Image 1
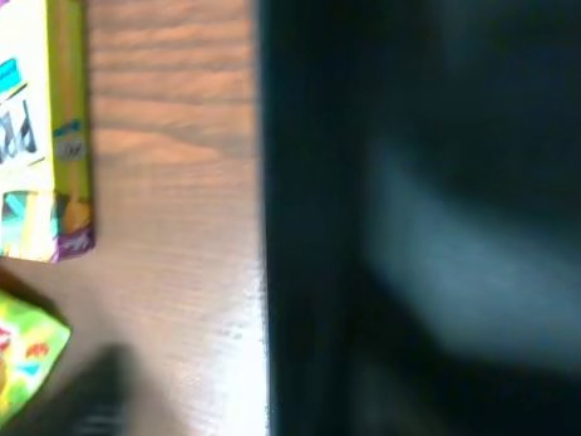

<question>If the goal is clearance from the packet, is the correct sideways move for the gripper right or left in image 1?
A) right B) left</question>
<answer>A)</answer>
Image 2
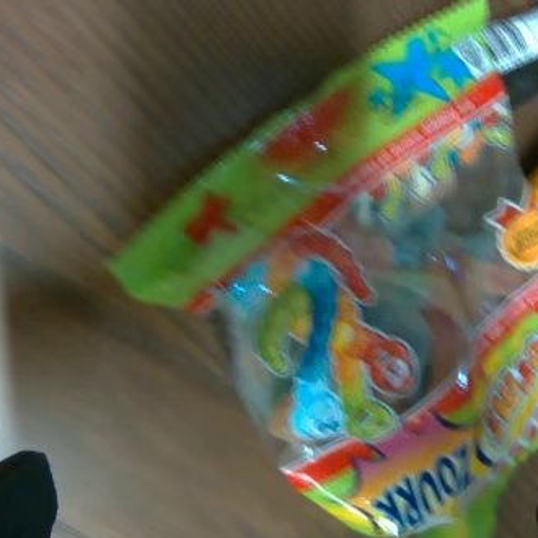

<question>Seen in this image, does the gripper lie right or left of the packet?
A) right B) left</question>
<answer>B)</answer>
